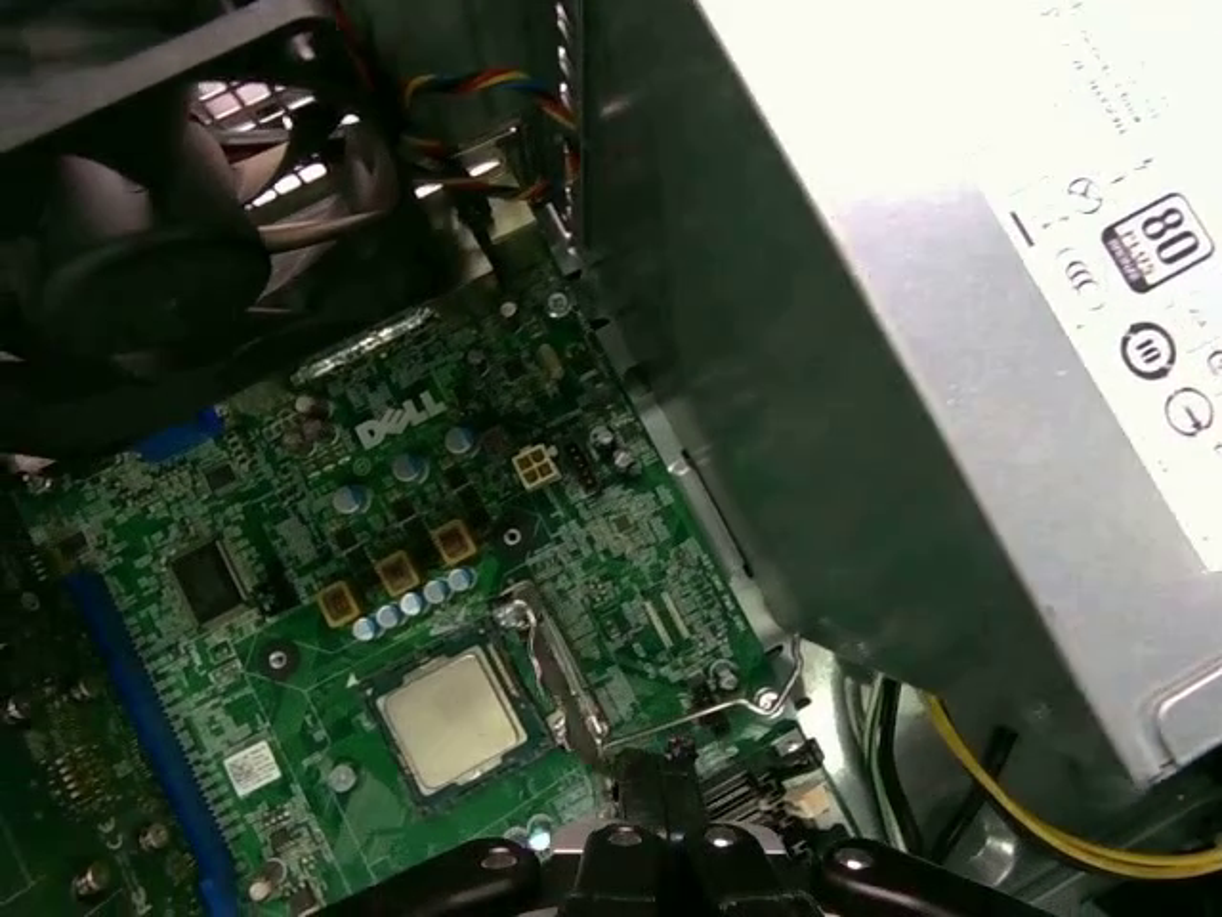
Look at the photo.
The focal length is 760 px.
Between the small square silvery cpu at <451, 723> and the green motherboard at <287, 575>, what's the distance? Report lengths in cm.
about 6.4 cm
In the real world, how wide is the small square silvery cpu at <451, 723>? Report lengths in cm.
about 3.4 cm
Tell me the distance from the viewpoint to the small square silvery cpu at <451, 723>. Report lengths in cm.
about 21.0 cm
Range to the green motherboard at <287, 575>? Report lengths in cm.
about 21.8 cm
